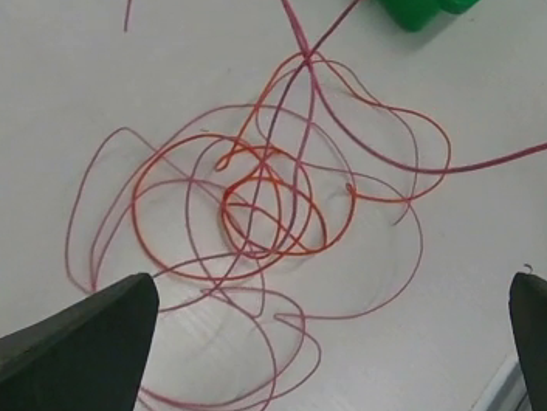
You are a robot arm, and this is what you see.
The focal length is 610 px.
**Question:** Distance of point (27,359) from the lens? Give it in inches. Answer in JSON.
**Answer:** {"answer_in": 3.8}

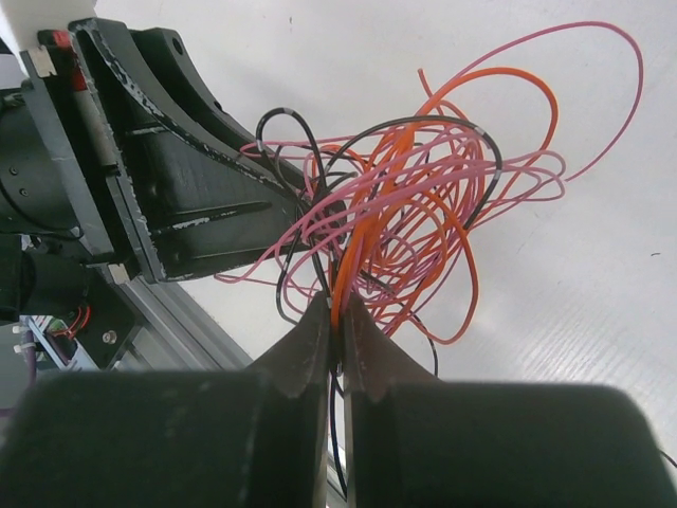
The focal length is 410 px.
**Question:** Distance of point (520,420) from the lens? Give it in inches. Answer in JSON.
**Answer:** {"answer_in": 1.2}

